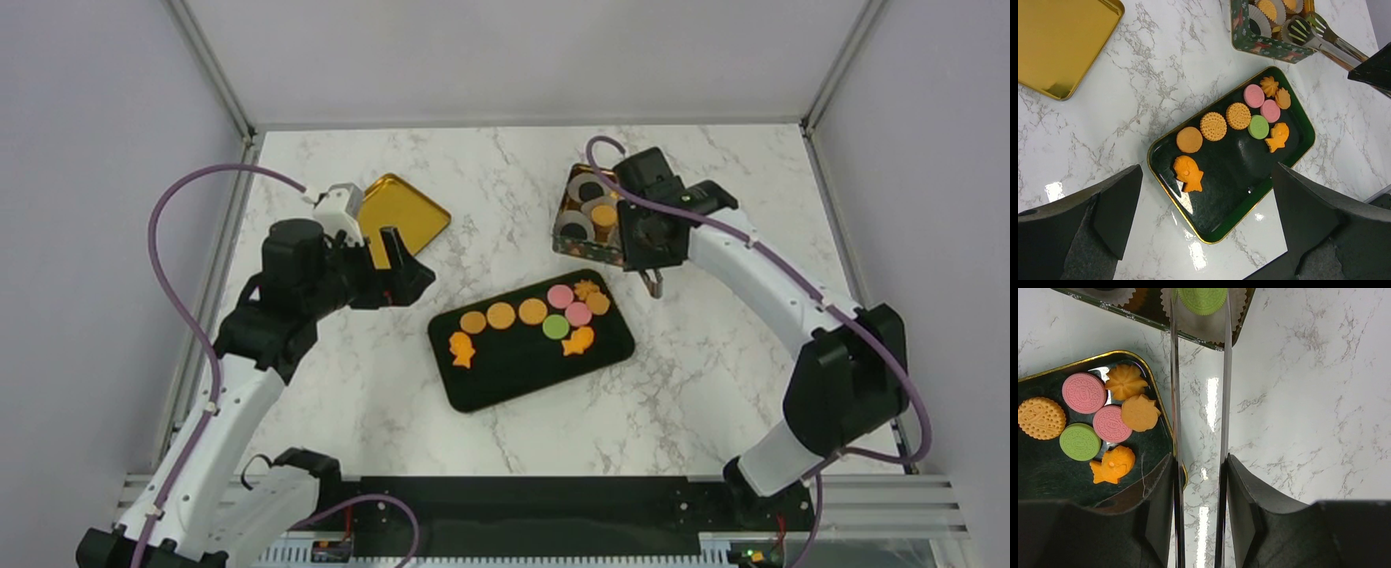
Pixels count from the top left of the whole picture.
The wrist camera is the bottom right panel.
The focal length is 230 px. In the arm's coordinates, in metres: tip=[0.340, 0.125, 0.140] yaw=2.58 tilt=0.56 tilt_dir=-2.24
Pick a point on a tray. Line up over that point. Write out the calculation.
Tray: at (1041, 474)
Spot straight below the gripper: (1193, 413)
Gap right in the picture: about -0.190 m
Gap up in the picture: about -0.074 m
Picture right, in the arm's axes = (cos(yaw), sin(yaw)) = (cos(2.58), sin(2.58)) = (-0.846, 0.533)
Picture up, in the arm's axes = (-sin(yaw), cos(yaw)) = (-0.533, -0.846)
Move = gap right * picture right + gap up * picture up = -0.190 * (-0.846, 0.533) + (-0.074) * (-0.533, -0.846) = (0.200, -0.039) m
Goal = tip + move = (0.340, 0.125) + (0.200, -0.039) = (0.540, 0.086) m
Length of the move = sqrt(0.200^2 + (-0.039)^2) = 0.204 m
Lined up before the move (within 0.02 m)? 0.204 >= 0.02, so no
